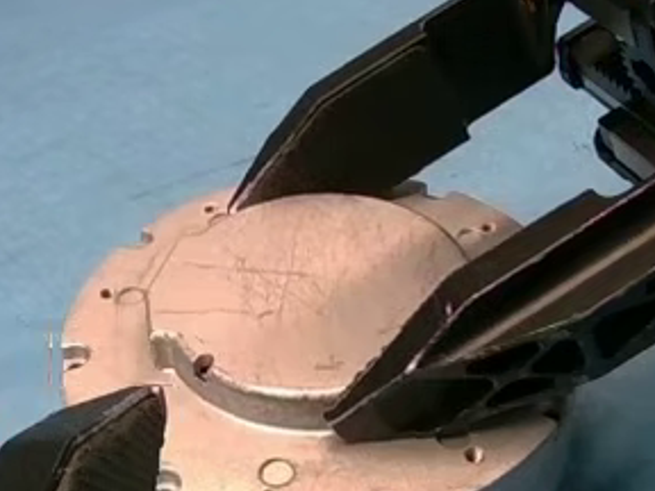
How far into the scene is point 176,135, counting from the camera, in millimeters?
About 284 millimetres
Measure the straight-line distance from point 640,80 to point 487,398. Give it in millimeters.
About 60 millimetres
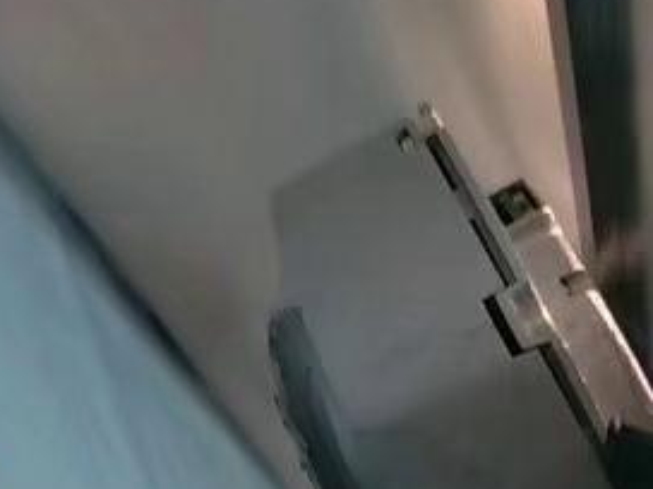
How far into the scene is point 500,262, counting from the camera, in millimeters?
About 119 millimetres
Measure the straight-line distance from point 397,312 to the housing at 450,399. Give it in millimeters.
About 13 millimetres
